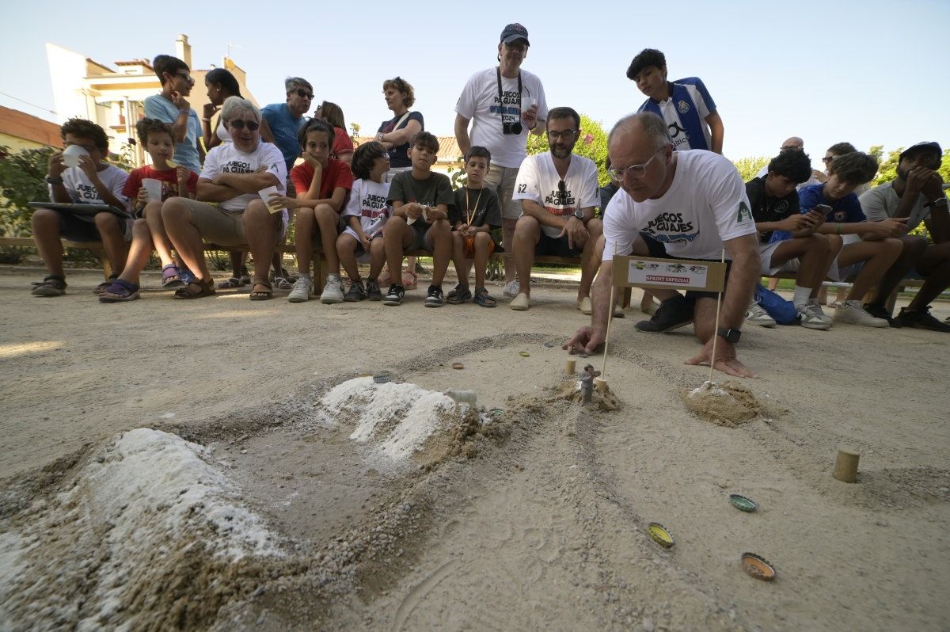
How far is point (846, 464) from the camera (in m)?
1.245
